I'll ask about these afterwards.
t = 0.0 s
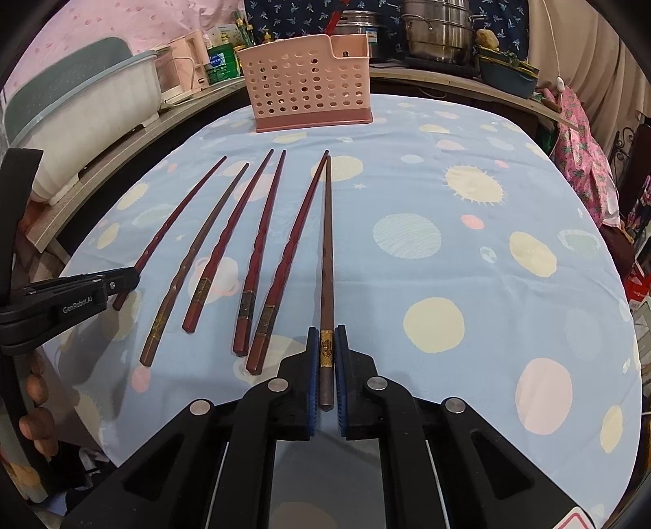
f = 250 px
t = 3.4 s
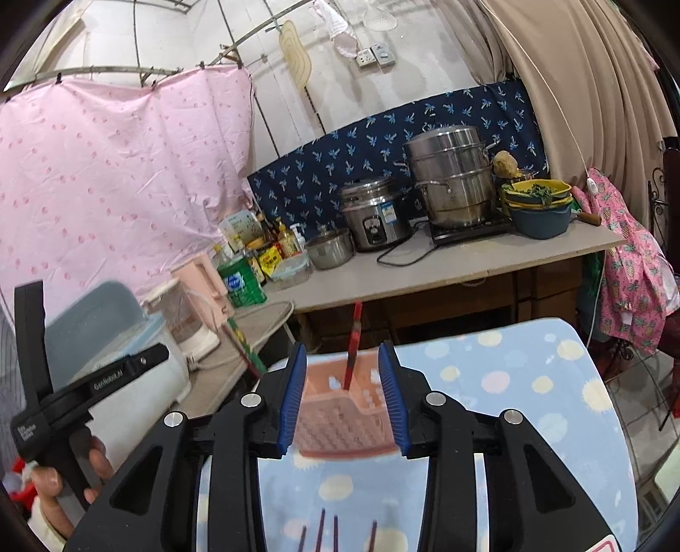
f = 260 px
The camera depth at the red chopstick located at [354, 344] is 0.241 m.
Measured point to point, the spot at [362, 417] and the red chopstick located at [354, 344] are 0.109 m apart.
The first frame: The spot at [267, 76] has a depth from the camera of 0.273 m.
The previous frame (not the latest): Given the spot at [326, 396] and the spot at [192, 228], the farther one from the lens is the spot at [192, 228].
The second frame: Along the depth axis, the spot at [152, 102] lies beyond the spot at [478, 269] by 0.099 m.
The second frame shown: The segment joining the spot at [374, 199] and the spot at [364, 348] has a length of 0.544 m.
